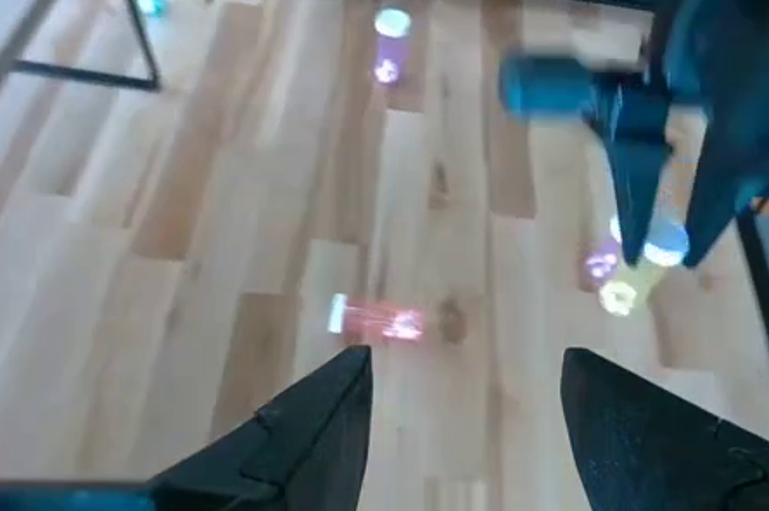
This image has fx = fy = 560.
How much do the fingers need to go left or right to get in line with the white cap at column 391, row 21?
Options: 4 cm left | 4 cm right
4 cm left

What's the remaining forward stroke to the white cap at column 391, row 21?
Options: 41 cm | 75 cm | 136 cm | 23 cm
41 cm

